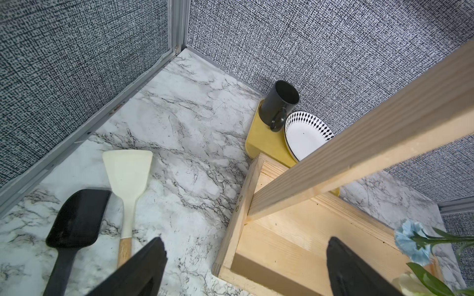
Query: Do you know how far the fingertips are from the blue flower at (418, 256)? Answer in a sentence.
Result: Measured from the fingertips, the blue flower at (418, 256) is 39.0 cm away.
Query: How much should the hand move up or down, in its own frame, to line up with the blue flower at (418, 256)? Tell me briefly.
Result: It's 20.0 cm down.
